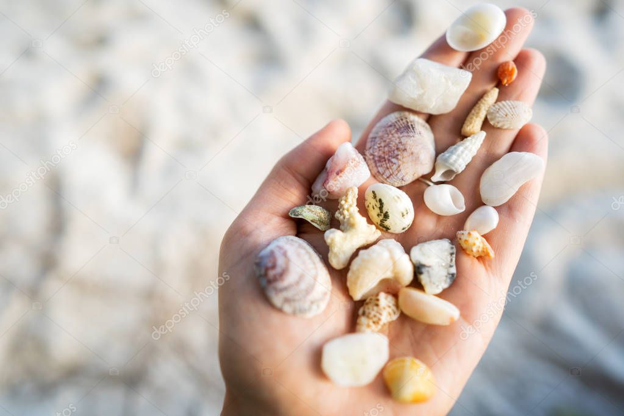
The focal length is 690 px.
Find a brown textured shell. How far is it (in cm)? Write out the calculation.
Pixel: (400, 148)
Edges: (383, 183), (416, 115)
Size in the image = √((416 - 383)² + (183 - 115)²) = 76 px
Real size ≈ 2.8 cm
Depth = focal length · real size / size in the image = 690 · 2.8 / 76 = 25.4 cm
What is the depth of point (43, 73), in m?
0.317
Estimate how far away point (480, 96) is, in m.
0.265
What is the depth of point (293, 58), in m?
0.330
